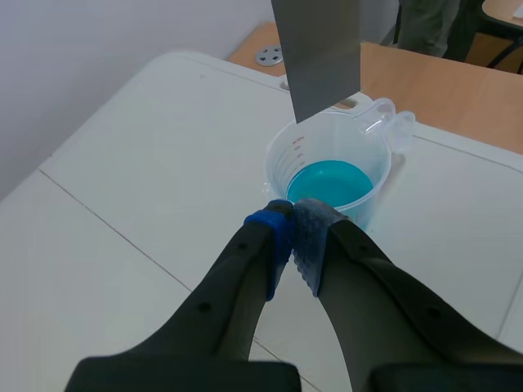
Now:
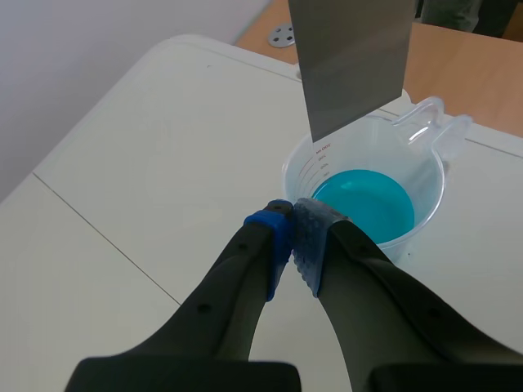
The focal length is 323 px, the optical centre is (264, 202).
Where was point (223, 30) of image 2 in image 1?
[214, 49]
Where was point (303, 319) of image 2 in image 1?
[283, 285]
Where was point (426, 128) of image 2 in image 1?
[380, 121]
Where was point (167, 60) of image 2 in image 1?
[165, 71]
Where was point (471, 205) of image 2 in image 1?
[422, 189]
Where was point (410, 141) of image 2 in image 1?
[367, 132]
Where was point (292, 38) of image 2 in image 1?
[278, 58]
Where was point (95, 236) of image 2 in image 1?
[97, 222]
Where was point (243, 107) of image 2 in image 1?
[233, 112]
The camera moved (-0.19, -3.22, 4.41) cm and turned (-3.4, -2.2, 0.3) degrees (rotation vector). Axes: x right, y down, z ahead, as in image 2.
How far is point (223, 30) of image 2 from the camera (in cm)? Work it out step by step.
Match in image 1: (214, 49)
Lens distortion: small
Without the rotation = (214, 49) rotated by (3.4, 2.2, -0.3) degrees = (224, 26)
Parallax in y = 26 - 30 = -4 px, too small to triangulate
Estimated depth ≈ 73.2 cm
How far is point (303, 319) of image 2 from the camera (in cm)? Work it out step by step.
Match in image 1: (283, 285)
Lens distortion: small
Without the rotation = (283, 285) rotated by (3.4, 2.2, -0.3) degrees = (296, 265)
Parallax in y = 265 - 319 = -54 px
Pixels from centre = 265 - 202 = 63 px
Depth = (focal length × move down - pixels from centre × move ahead) / parallax = (323 × (-3.22) - 63 × 4.41) / (-54) = (-1040.06 - 277.83) / (-54) = -1317.89 / (-54) = 24.4 cm
